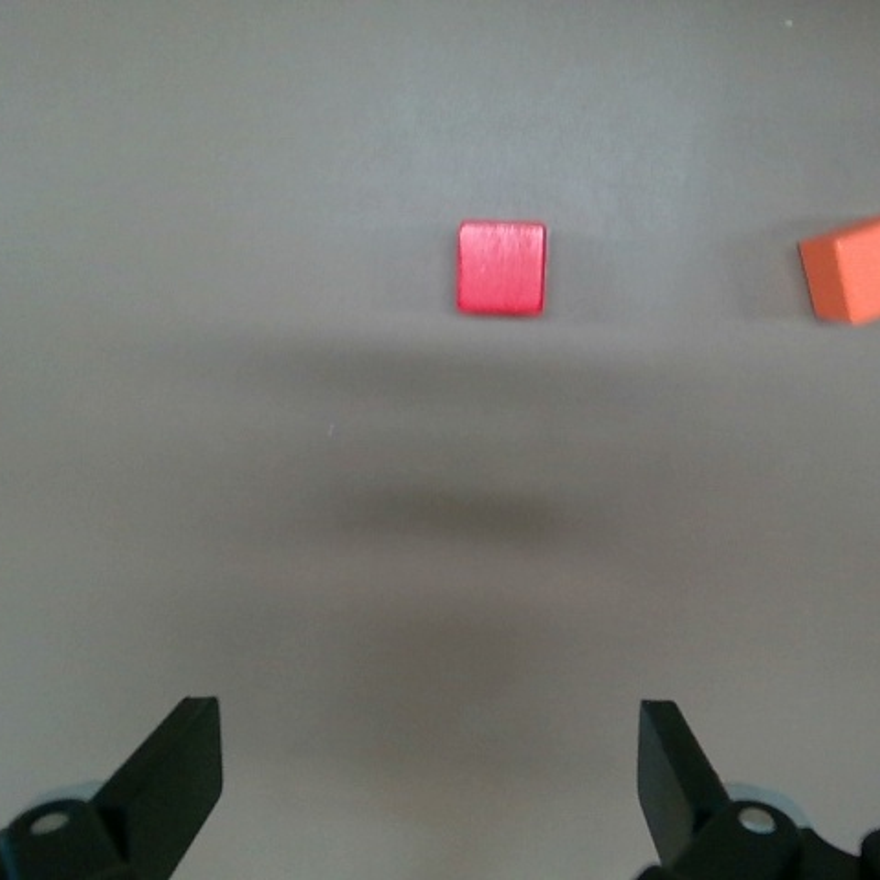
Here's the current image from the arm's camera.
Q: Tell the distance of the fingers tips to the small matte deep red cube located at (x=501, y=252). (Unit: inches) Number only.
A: 11.6
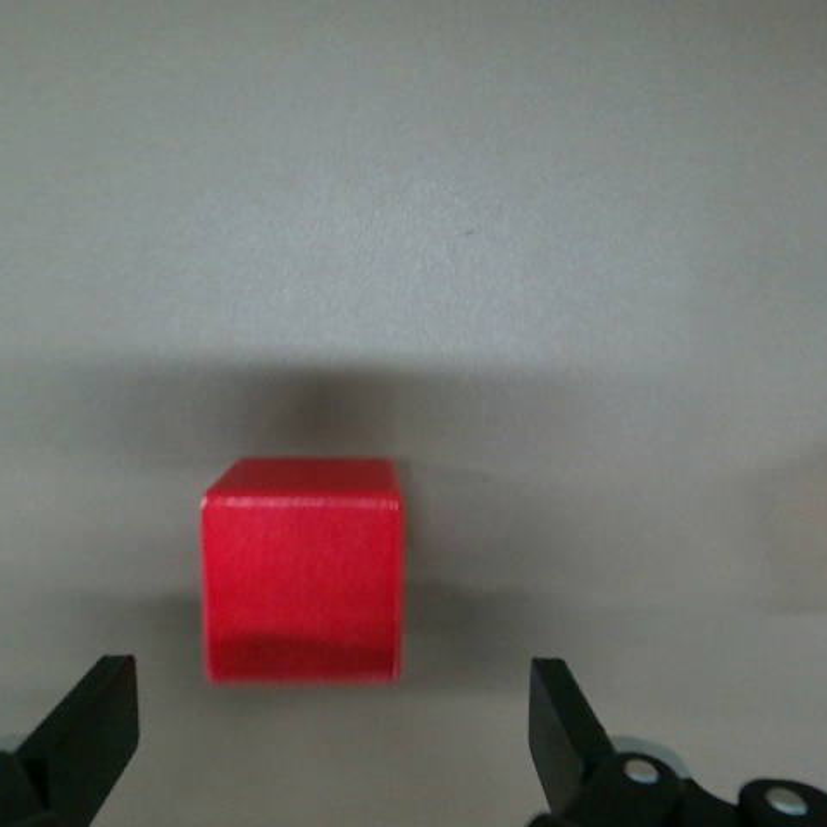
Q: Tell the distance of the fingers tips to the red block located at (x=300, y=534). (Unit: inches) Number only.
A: 1.4
